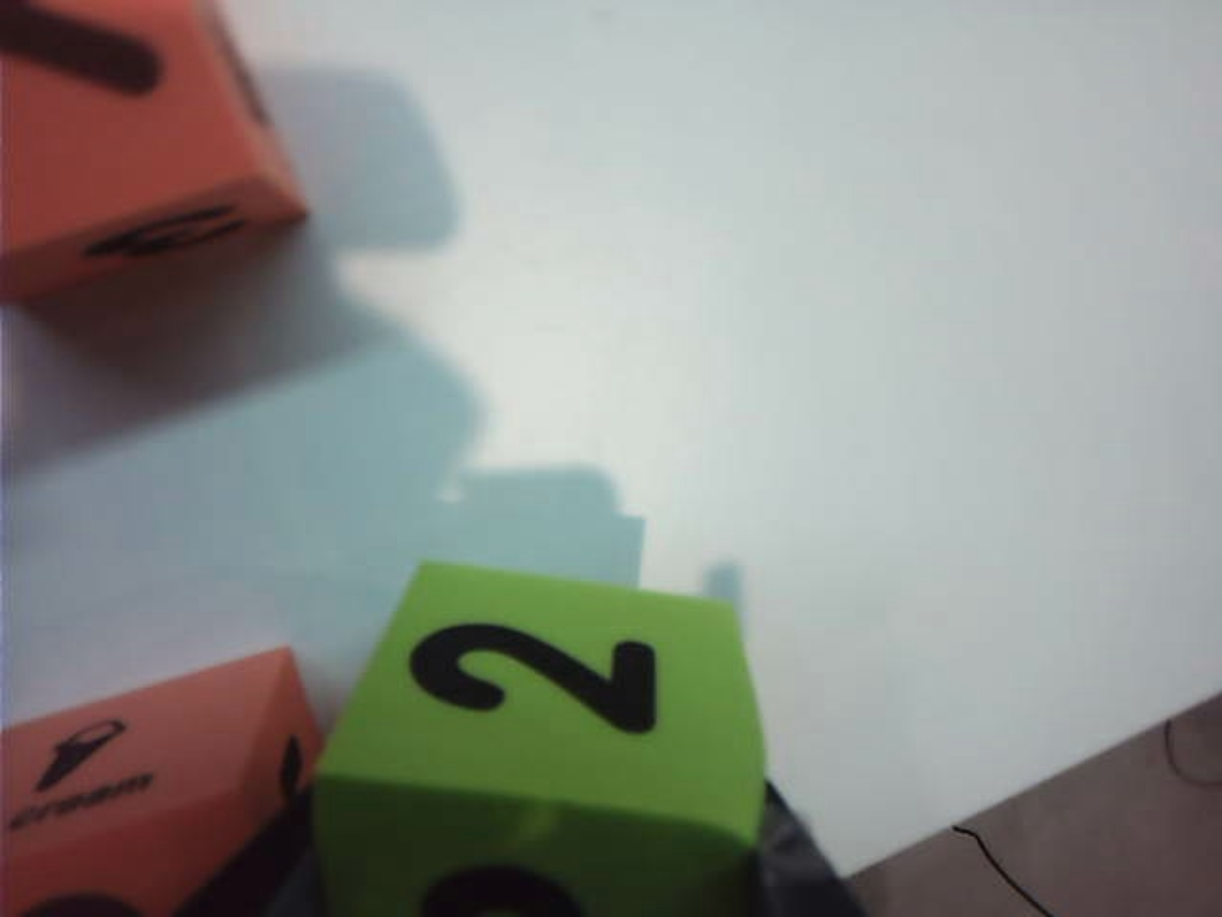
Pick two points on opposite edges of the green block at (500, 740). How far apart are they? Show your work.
Physical size: about 4.8 cm
Opposite edges: (331, 740), (760, 740)
Size in pixels = 760 - 331 = 429 px
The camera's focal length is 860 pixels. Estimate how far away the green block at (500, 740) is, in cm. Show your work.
Depth = focal length * physical size / size in pixels = 860 * 4.8 / 429 = 9.6 cm
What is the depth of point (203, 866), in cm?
11.5
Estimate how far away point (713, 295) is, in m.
0.171
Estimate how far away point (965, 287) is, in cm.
18.4
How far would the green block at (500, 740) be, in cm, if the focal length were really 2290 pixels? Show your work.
Depth = focal length * physical size / size in pixels = 2290 * 4.8 / 429 = 25.6 cm
